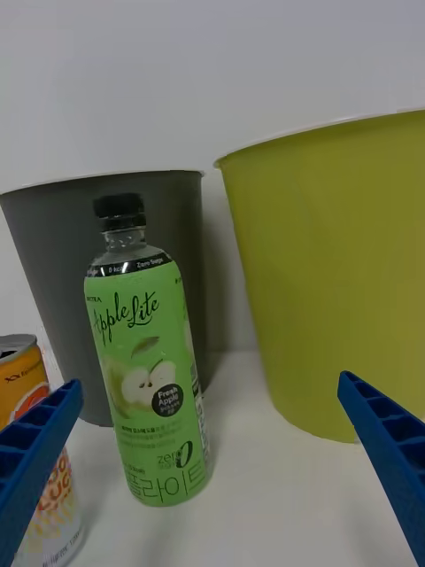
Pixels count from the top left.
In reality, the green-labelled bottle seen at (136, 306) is 5.9 centimeters wide.
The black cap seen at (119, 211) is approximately 2.0 centimeters in width.
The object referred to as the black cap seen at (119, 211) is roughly 2.9 centimeters long.
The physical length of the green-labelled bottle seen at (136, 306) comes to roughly 20.4 centimeters.
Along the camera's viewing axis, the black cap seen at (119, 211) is 20.6 centimeters out.
